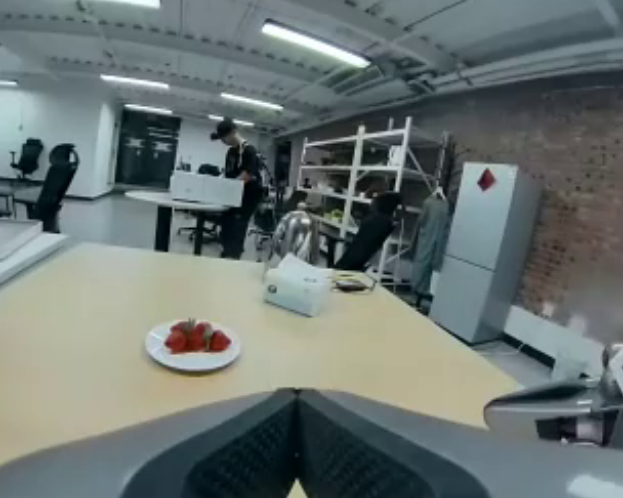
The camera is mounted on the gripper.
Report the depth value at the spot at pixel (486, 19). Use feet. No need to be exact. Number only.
7
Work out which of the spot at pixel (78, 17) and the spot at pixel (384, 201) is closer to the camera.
spot at pixel (384, 201)
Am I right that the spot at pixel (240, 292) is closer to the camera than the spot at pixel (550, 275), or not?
yes
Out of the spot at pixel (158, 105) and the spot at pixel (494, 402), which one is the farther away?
spot at pixel (158, 105)
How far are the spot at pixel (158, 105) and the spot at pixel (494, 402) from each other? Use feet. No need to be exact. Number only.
18
